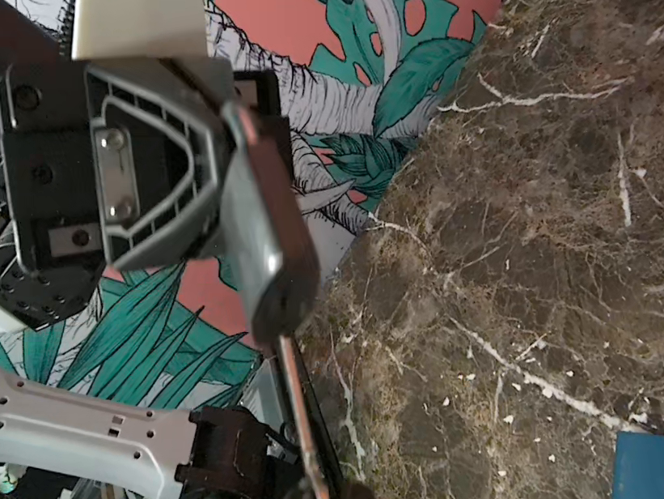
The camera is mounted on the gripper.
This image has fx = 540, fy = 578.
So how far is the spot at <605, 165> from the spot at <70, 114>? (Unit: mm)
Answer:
Roughly 403 millimetres in a straight line.
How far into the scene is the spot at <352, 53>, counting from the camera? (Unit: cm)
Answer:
72.2 centimetres, roughly.
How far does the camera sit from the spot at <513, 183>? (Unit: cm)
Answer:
Its depth is about 52.1 centimetres.
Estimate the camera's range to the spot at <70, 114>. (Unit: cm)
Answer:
Depth: 17.5 centimetres.
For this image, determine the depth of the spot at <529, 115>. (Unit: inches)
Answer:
21.5 inches.
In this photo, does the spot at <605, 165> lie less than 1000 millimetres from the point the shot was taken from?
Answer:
Yes.
